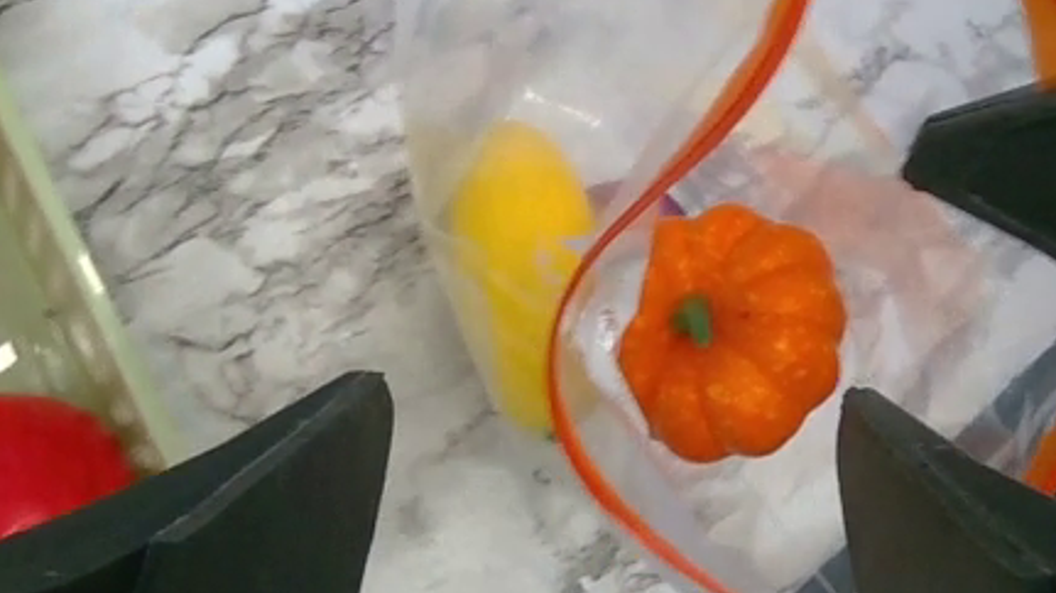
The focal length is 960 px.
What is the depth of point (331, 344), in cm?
37.3
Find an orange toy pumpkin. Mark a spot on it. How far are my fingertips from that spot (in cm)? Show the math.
Where the fingertips would meet: at (604, 412), depth ≈ 14.9 cm
Orange toy pumpkin: at (728, 351), depth ≈ 28.5 cm
Ahead = object depth − fingertip depth = 28.5 − 14.9 = 13.6 cm
Right of the fingertips ≈ 3.1 cm
Down from the fingertips ≈ -0.1 cm
Straight-line distance = √(ahead² + right² + down²) = √(13.6² + 3.1² + (-0.1)²) = 13.9 cm
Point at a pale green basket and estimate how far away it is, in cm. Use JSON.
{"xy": [6, 309], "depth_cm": 31.7}
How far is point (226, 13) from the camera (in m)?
0.370
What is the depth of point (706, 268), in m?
0.291
